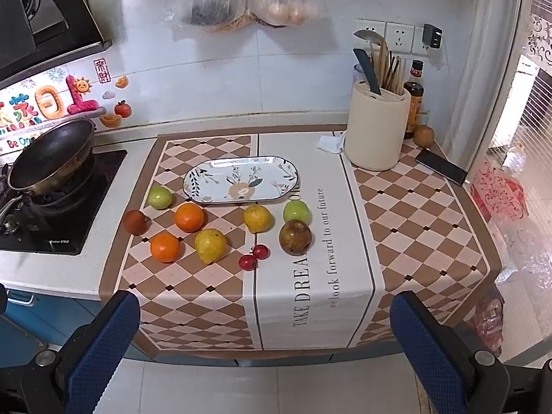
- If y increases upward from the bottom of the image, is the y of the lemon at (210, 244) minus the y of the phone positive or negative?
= negative
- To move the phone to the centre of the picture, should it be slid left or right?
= left
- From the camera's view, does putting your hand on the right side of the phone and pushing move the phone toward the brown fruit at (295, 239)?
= yes
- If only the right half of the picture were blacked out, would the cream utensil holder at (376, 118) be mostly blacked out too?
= yes
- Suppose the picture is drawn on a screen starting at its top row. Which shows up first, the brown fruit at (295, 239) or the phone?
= the phone
